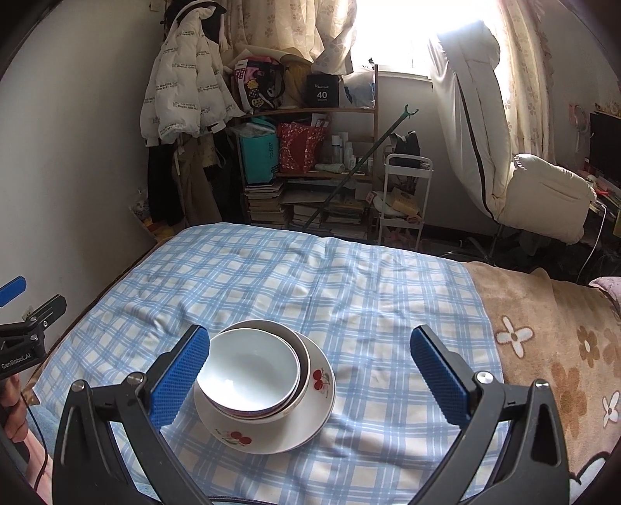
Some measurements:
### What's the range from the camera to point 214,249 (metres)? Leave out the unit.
0.582

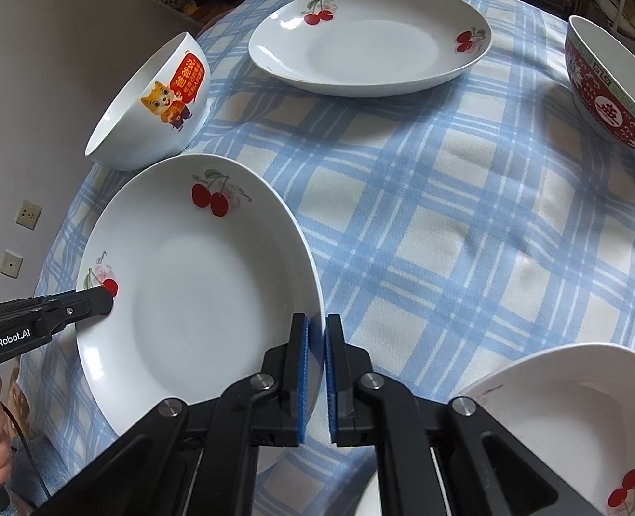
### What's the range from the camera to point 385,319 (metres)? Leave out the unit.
0.136

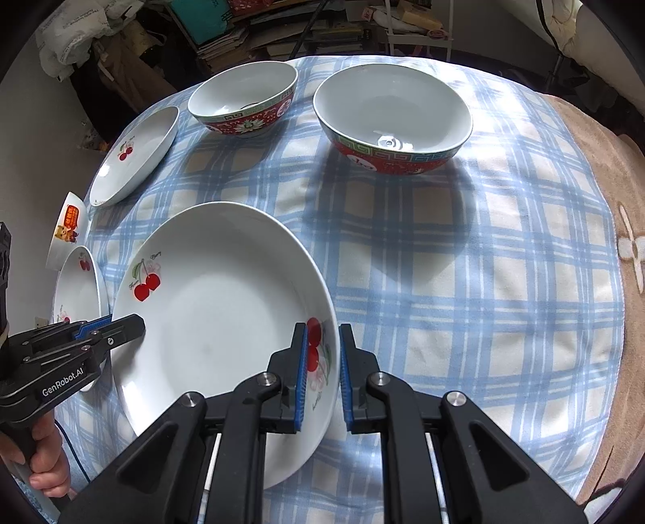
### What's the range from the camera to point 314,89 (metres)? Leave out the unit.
0.218

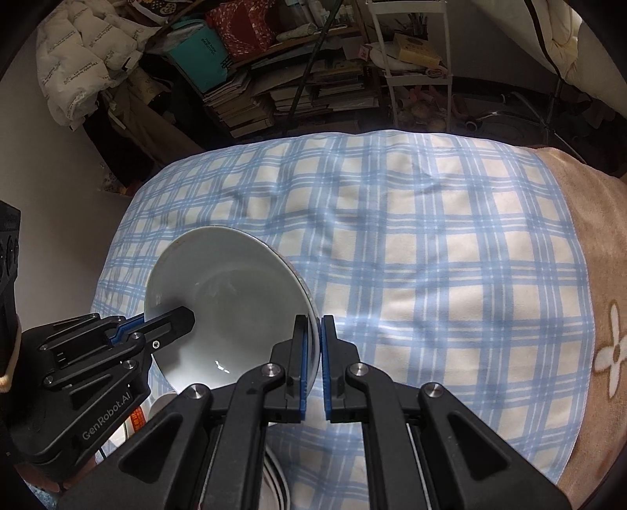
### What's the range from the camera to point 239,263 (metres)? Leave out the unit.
0.141

